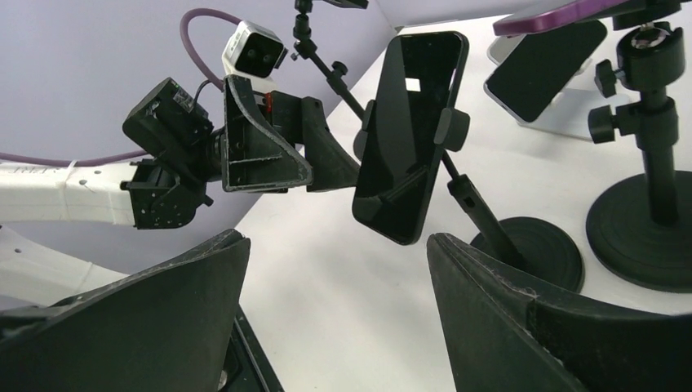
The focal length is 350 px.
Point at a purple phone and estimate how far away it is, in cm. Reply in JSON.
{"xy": [537, 16], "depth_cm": 15.8}
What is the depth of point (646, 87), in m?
0.19
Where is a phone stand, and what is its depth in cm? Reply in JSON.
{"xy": [640, 214], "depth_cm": 30.3}
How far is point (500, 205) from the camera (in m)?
0.41
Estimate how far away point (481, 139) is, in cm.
49.1
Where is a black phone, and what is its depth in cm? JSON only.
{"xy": [423, 64], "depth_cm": 23.9}
